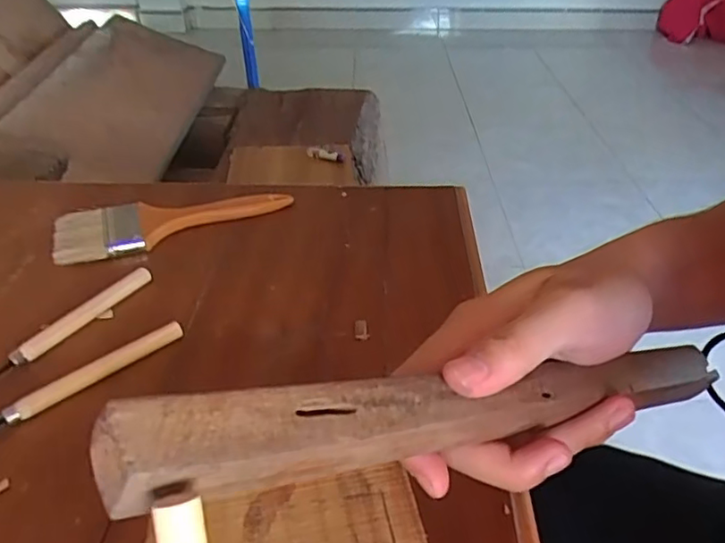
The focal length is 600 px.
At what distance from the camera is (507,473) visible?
238mm

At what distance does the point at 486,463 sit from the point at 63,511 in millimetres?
210

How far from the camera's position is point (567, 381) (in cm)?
25.7

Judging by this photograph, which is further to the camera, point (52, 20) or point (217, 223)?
point (52, 20)

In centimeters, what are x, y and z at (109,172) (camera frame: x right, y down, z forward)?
(-53.0, -20.8, 130.3)

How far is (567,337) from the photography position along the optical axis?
0.23 metres

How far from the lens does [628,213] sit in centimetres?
182.8

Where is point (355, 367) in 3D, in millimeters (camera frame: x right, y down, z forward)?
(-4, 62, 392)

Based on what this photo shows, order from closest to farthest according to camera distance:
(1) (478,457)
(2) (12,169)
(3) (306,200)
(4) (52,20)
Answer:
1. (1) (478,457)
2. (3) (306,200)
3. (2) (12,169)
4. (4) (52,20)

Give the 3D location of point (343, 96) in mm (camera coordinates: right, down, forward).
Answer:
(-43, -410, 1420)

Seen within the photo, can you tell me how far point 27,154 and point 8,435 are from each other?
75.6 centimetres

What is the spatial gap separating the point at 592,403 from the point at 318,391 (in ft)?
0.45

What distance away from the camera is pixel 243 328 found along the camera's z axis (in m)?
0.41

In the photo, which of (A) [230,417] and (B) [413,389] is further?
(B) [413,389]

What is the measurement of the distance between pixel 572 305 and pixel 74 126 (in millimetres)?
1293

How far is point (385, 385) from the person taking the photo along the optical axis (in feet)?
0.68

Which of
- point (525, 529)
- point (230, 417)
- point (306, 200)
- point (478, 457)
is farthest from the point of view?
point (306, 200)

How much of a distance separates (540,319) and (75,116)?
4.249 ft

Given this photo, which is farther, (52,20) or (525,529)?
(52,20)

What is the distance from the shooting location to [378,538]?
24.8 centimetres

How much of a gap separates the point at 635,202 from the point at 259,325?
1.74 metres

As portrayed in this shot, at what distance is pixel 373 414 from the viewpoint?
0.20 metres

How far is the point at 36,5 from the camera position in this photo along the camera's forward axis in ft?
5.49
